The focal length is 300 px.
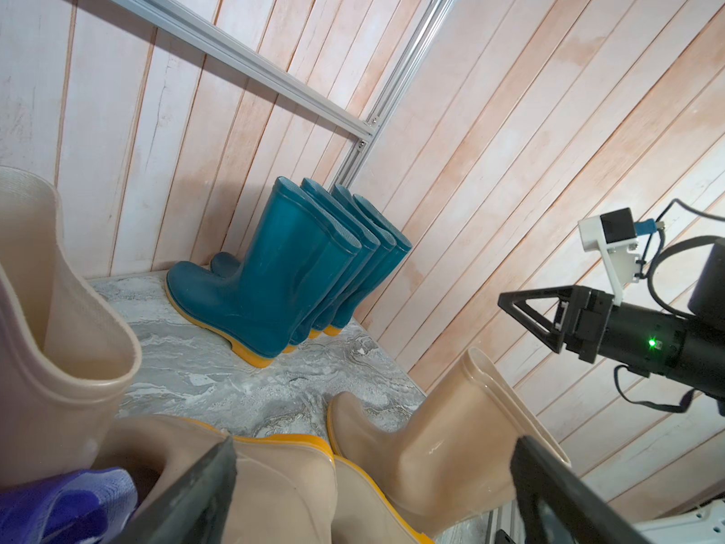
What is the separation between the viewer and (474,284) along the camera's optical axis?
0.729 meters

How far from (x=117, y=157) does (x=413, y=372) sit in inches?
28.94

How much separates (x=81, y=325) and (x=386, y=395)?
1.836 ft

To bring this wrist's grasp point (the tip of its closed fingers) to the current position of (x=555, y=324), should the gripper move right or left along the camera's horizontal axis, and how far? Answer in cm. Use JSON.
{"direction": "right", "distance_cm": 20.1}

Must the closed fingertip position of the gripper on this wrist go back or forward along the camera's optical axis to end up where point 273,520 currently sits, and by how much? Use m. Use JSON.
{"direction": "forward", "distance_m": 0.103}

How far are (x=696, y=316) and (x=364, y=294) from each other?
47.9 cm

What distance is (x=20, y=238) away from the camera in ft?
0.642

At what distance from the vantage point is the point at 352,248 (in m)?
0.434

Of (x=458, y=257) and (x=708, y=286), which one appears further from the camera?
(x=458, y=257)

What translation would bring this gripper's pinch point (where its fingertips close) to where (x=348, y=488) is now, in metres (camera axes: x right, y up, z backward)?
(-0.020, -0.187, -0.261)

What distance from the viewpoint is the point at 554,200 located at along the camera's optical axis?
63.3 centimetres

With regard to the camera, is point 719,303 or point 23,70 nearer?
point 719,303

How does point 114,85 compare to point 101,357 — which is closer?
point 101,357

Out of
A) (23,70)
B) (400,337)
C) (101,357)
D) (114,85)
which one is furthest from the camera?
(400,337)

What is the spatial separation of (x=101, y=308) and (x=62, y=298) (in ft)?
0.111

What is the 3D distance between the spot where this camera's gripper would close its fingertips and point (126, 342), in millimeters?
147

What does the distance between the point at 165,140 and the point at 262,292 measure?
0.249 metres

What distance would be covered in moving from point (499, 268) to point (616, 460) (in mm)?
456

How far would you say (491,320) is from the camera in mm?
717

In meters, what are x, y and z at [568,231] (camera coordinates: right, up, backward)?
(0.437, 0.079, -0.628)

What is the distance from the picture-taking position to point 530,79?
0.625m

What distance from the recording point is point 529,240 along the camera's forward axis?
0.663m

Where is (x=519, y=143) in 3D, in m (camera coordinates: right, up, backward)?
(0.340, 0.259, -0.649)

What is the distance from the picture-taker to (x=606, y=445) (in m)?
0.633

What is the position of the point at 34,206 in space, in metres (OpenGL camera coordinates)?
(-0.206, 0.038, -0.201)

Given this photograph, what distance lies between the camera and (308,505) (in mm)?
224

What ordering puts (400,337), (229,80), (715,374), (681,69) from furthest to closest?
(400,337) > (681,69) > (229,80) > (715,374)
